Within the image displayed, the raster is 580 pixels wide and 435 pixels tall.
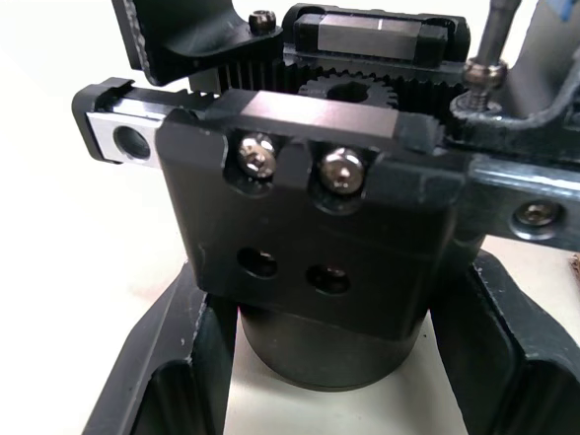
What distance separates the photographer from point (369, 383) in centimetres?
8.6

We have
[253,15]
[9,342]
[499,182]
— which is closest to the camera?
[499,182]

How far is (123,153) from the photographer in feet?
0.22

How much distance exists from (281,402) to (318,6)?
0.08 metres

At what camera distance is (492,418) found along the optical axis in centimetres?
6.1

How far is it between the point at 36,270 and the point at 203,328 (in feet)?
0.25

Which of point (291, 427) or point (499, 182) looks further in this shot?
point (291, 427)

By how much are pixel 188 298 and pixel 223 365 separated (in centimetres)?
1.5

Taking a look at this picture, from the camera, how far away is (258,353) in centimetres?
8.4

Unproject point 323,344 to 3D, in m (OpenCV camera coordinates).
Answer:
(0.006, 0.023, 0.071)

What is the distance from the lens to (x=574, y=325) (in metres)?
0.10

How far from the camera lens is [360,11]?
76 millimetres

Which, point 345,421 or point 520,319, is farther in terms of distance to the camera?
point 345,421

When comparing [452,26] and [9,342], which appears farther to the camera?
[9,342]

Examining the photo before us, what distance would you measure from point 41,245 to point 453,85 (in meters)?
0.12

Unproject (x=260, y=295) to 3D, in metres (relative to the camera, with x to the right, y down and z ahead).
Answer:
(-0.004, 0.012, 0.058)

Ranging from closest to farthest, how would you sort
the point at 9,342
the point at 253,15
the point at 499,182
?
the point at 499,182 < the point at 253,15 < the point at 9,342

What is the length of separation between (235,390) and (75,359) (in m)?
0.04

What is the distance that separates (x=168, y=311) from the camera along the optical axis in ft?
0.22

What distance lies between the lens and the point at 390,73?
0.215ft

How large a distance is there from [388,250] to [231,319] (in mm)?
41

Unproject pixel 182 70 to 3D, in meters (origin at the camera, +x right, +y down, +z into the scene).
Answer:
(-0.018, -0.024, 0.065)

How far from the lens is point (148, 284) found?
0.11m
